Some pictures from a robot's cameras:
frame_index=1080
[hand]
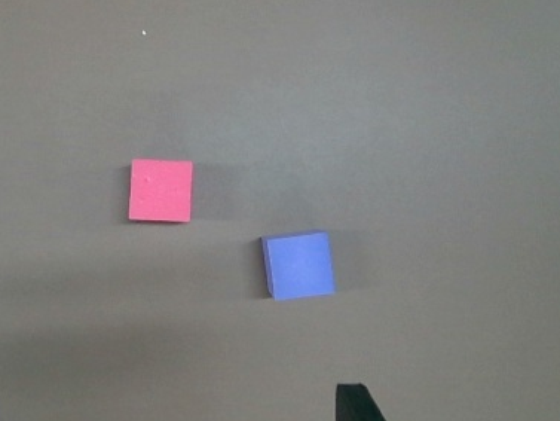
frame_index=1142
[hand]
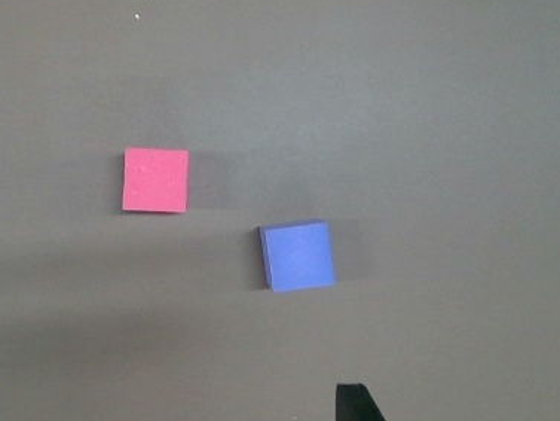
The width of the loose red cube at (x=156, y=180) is 6.0cm.
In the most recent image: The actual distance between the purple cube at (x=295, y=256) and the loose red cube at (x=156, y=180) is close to 15.0cm.
